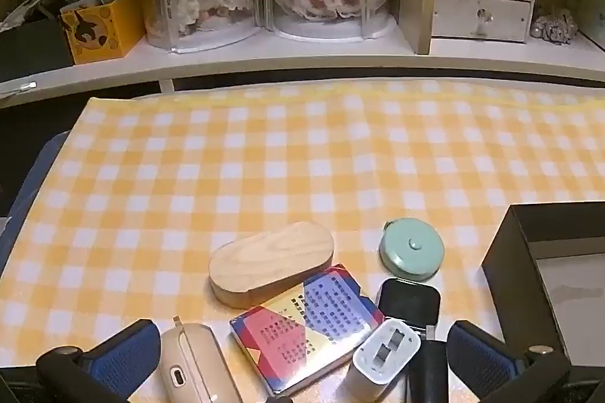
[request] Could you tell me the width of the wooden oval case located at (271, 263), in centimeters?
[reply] 4.8 centimeters.
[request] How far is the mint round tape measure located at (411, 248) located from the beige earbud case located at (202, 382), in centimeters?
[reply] 17.9 centimeters.
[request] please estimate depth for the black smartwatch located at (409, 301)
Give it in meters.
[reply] 0.296 meters.
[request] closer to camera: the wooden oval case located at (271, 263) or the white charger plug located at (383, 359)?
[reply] The white charger plug.
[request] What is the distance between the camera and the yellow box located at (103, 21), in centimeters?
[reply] 52.1 centimeters.
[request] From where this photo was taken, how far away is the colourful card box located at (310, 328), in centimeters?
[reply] 27.3 centimeters.
